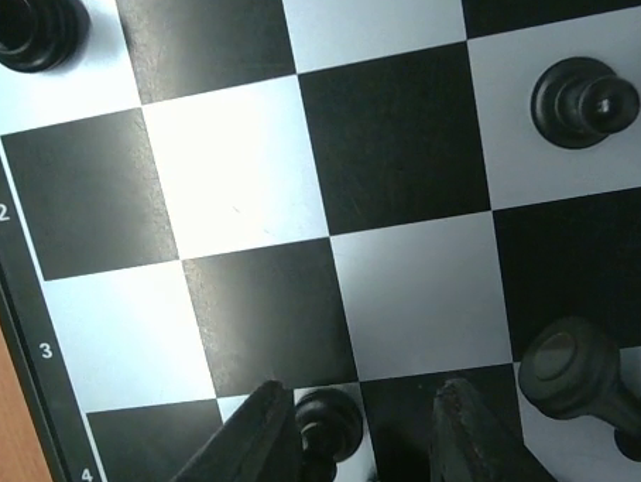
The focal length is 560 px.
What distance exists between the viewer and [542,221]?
0.333 feet

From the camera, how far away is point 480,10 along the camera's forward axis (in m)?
0.09

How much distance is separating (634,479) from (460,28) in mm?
97

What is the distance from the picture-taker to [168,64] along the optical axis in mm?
106

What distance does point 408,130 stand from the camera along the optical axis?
0.10 m

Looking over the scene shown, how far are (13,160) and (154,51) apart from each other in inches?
1.51

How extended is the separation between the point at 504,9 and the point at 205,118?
0.06 meters

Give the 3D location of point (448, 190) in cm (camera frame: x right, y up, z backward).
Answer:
(2.4, 1.0, -10.3)

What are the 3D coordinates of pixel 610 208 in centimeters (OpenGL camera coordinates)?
(5.4, 0.6, -9.9)

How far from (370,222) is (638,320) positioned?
0.181ft

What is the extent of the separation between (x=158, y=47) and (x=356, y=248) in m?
0.05

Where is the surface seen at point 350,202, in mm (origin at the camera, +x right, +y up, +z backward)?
(6, 7, -107)

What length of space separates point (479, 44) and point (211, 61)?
5.0 cm

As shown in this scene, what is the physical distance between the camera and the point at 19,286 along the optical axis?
0.407 ft

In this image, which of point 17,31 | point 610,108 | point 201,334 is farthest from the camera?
point 201,334

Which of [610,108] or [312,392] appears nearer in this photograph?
[610,108]

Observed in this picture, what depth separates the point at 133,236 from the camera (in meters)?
0.12

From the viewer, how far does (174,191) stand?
0.368 ft

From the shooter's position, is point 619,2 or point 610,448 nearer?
point 619,2

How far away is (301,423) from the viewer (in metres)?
0.07

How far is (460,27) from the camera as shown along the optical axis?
95 mm

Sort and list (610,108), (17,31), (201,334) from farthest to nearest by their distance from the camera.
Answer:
(201,334) → (17,31) → (610,108)
